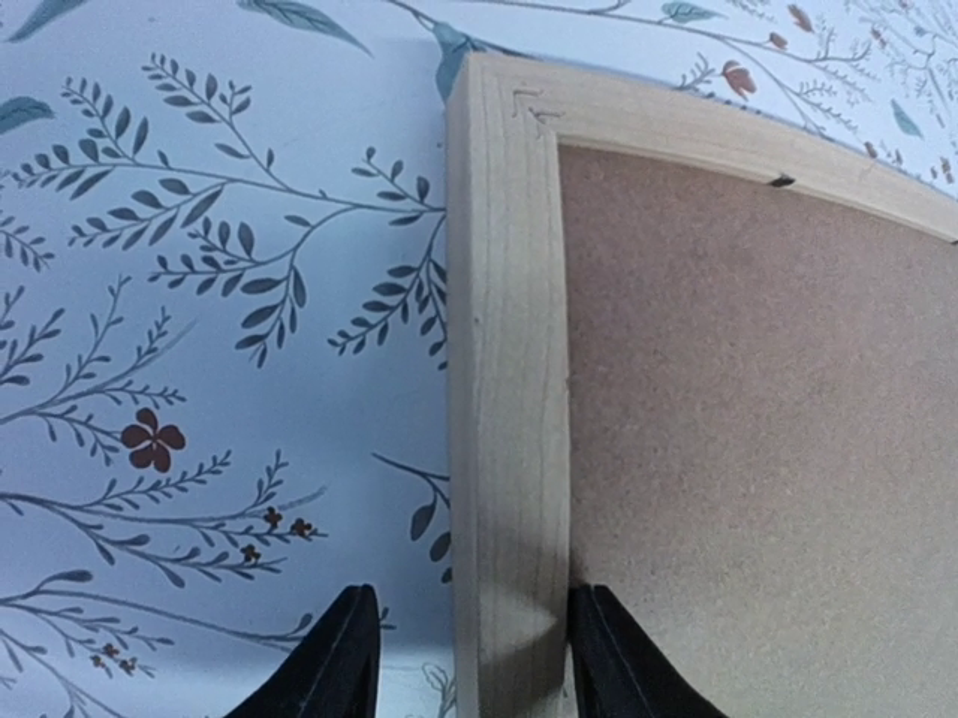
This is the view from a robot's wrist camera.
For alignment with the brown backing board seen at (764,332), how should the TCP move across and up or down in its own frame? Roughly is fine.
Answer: right 0.07m, up 0.04m
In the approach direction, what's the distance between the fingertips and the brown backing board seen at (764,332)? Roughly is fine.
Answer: around 0.04m
